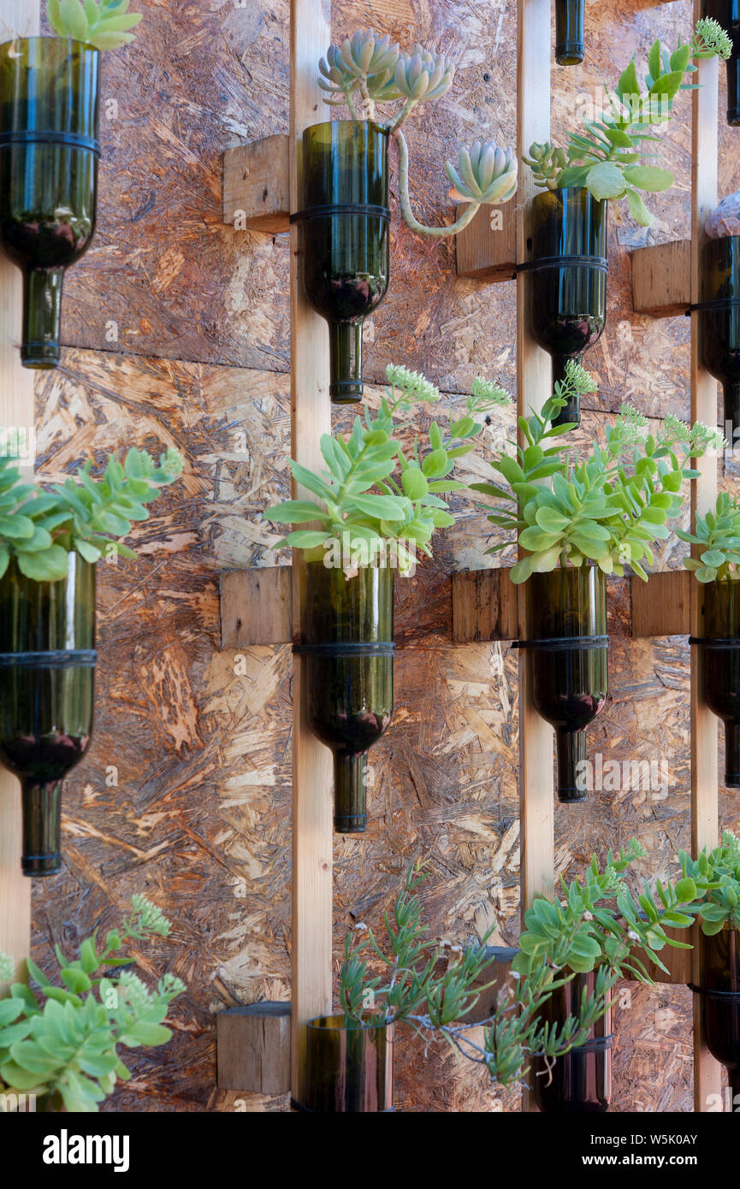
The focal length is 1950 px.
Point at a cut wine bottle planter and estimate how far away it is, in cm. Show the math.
Pixel: (345, 239)
Edge pixels: (345, 121), (345, 403)
Apparent span = 403 − 121 = 282 px
Actual span ≈ 25.1 cm
Depth = focal length × actual span ÷ apparent span = 1950 × 25.1 ÷ 282 = 173.6 cm
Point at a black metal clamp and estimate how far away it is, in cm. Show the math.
Pixel: (347, 648)
Edge pixels: (293, 651), (395, 647)
Apparent span = √((395 − 293)² + (651 − 647)²) = 102 px
Actual span ≈ 8.9 cm
Depth = focal length × actual span ÷ apparent span = 1950 × 8.9 ÷ 102 = 170.1 cm
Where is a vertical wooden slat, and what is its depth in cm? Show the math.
Pixel: (700, 499)
Edge pixels: (700, 0), (700, 1107)
Apparent span = 1107 − 0 = 1107 px
Actual span ≈ 117.3 cm
Depth = focal length × actual span ÷ apparent span = 1950 × 117.3 ÷ 1107 = 206.6 cm
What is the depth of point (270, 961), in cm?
188.3
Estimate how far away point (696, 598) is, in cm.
204.5
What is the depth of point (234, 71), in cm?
189.8
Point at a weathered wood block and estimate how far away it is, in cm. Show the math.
Pixel: (257, 186)
Edge pixels: (255, 229), (261, 140)
Apparent span = √((261 − 255)² + (229 − 140)²) = 89 px
Actual span ≈ 8.4 cm
Depth = focal length × actual span ÷ apparent span = 1950 × 8.4 ÷ 89 = 184.0 cm
